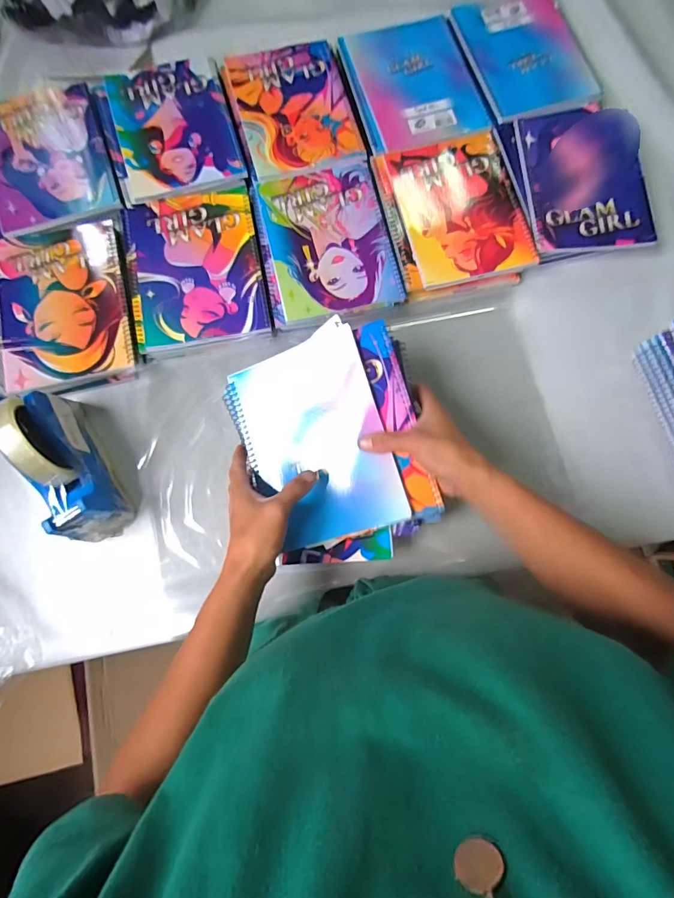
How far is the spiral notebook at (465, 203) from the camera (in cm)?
53.6
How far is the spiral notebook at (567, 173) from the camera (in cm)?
54.0
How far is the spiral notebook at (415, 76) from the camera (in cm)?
57.3
